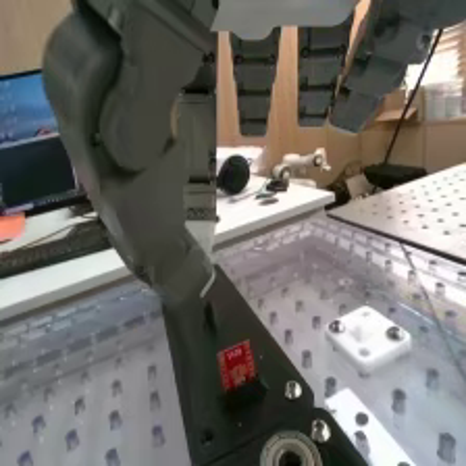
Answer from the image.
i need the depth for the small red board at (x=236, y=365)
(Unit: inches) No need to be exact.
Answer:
It's about 6 inches away.
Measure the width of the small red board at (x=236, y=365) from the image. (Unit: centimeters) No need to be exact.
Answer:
2 centimeters wide.
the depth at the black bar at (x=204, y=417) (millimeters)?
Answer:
156 millimeters or so.
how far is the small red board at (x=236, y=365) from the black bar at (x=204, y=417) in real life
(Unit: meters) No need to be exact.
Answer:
Just about 0.03 meters.
